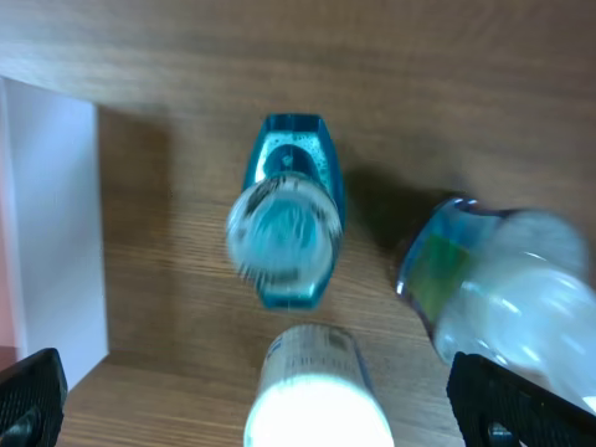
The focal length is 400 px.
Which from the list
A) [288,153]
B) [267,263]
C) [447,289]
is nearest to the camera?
[267,263]

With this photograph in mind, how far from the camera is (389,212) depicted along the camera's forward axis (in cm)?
28.3

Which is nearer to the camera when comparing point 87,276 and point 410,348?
point 87,276

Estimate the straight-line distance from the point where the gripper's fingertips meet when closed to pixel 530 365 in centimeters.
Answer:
10.9

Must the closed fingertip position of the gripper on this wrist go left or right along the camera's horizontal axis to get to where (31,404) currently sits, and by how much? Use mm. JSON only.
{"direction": "left", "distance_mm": 46}

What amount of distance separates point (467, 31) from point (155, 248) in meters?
0.258

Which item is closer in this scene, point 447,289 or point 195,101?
point 447,289

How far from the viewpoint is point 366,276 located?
0.290 meters

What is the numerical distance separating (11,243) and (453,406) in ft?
0.699

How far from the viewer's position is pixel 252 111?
27.4 cm

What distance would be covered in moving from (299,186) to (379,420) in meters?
0.163

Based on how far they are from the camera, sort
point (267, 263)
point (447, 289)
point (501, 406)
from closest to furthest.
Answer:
1. point (501, 406)
2. point (267, 263)
3. point (447, 289)

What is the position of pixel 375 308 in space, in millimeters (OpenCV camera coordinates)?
(55, 61, 293)

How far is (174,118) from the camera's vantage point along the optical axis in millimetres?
276

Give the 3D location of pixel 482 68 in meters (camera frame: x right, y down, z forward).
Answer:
(0.119, -0.101, 0.270)

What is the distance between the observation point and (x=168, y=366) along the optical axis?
0.302m

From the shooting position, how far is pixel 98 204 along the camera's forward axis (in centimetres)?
28.3

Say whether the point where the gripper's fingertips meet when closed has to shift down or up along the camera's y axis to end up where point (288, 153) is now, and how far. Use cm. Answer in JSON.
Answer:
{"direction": "up", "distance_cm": 6.0}

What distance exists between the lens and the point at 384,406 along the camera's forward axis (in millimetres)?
303

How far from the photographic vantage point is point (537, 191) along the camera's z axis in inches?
11.03

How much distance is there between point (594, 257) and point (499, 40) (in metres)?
0.158

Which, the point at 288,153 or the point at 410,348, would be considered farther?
the point at 410,348

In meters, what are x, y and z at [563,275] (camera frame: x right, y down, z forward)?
(0.100, 0.020, 0.160)

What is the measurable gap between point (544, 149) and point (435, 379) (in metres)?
0.175

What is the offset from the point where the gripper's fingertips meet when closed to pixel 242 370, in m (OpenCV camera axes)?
(-0.034, 0.076, 0.206)

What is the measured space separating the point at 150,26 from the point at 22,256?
6.76 inches

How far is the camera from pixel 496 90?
0.272 m
